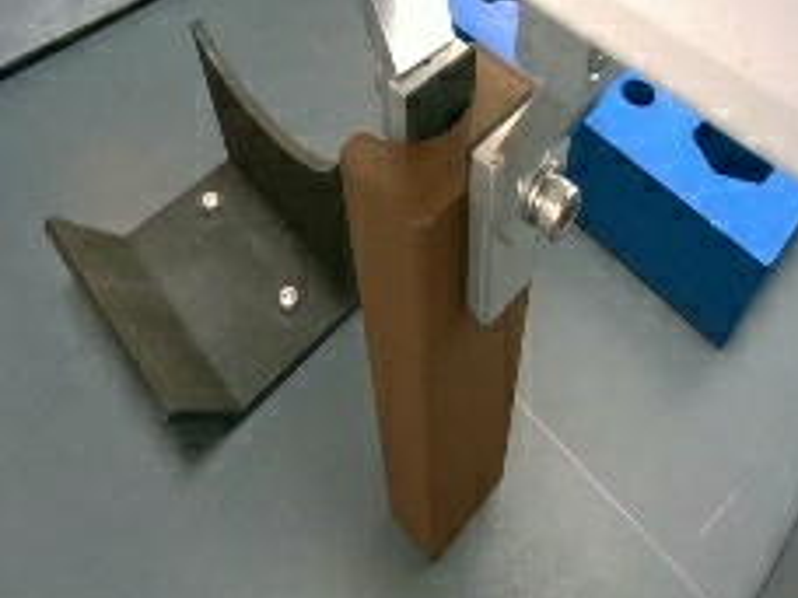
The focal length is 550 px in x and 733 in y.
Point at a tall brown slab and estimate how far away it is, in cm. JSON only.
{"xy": [442, 379], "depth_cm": 16.5}
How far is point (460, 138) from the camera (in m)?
0.136
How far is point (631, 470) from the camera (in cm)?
25.6
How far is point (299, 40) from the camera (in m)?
0.400
